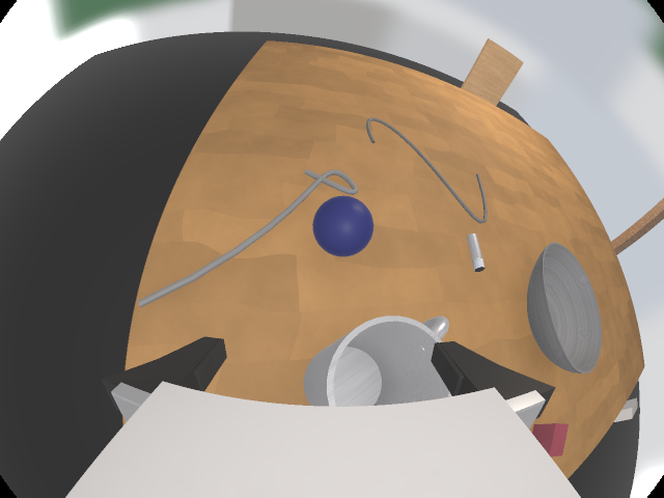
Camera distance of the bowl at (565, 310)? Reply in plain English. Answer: Maybe 26.9 cm.
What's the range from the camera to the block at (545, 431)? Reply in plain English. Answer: About 16.3 cm from the camera.
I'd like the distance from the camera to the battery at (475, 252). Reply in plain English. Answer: About 27.8 cm.
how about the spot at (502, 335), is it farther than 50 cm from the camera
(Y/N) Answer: N
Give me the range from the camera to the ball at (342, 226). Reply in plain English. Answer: That's 20.3 cm.
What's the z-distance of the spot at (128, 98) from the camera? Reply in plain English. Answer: It's 145.3 cm away.
